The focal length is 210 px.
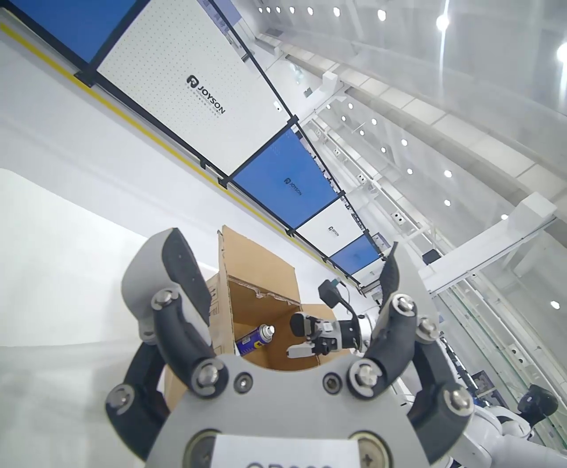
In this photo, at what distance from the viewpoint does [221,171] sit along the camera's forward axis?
2.511m

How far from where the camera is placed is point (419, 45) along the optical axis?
21.801ft

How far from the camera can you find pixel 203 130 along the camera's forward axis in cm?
212.7

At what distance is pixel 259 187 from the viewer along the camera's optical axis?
283.6cm

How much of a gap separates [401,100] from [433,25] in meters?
2.912

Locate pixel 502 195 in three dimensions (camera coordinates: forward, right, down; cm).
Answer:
(679.7, 738.3, -132.9)

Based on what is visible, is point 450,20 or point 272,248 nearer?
point 272,248

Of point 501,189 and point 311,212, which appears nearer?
point 311,212

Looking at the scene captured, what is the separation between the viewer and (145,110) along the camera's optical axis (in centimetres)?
184.9

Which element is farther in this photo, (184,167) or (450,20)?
(450,20)

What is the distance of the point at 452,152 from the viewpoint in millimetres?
7851

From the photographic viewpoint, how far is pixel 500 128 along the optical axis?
20.728ft

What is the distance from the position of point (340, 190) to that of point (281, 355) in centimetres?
307.9

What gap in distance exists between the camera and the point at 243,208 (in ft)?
9.068

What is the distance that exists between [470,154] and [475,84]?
2.237 m

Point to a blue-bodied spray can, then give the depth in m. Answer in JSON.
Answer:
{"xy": [255, 338], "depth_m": 0.493}

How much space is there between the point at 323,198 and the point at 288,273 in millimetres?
2848

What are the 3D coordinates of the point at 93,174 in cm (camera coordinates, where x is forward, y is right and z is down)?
(119.4, -116.1, -35.3)
